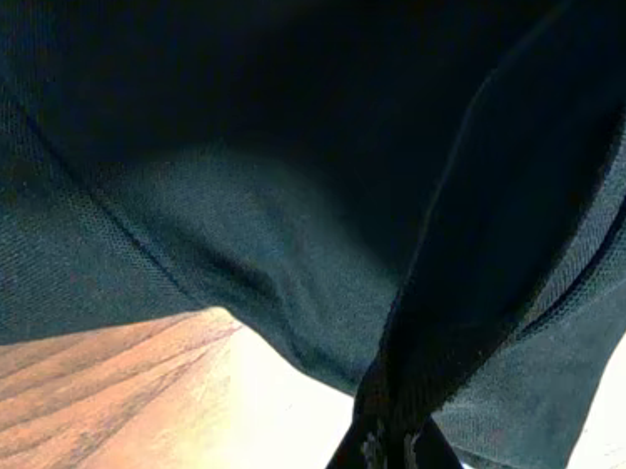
**How far off is the spot at (x=112, y=239) from whoever took this picture? Answer in millimeters. Roughly is fine. Return JSON.**
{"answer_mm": 171}

**How far off is the spot at (x=433, y=172) from whoever took this picture? Answer in millimeters. Roughly is fine. Return JSON.**
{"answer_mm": 172}

**How far off is the spot at (x=583, y=264) from whoever took this picture? Answer in millimeters. Roughly is fine. Return JSON.**
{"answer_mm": 172}

**How far off is the spot at (x=429, y=172) from whoever took this picture? Answer in millimeters. Roughly is fine. Return JSON.**
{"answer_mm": 172}

**How far off is the spot at (x=70, y=378) from whoever took this picture? Answer in millimeters. Roughly is fine. Return JSON.**
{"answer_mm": 197}

**How far off is the spot at (x=2, y=29) from whoever took this picture? Answer in millimeters. Roughly is fine. Return JSON.**
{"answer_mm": 161}

**Work out how far the spot at (x=70, y=378) is from the spot at (x=2, y=29). Answer in millimeters. Roughly is fine. Return JSON.**
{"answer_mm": 110}

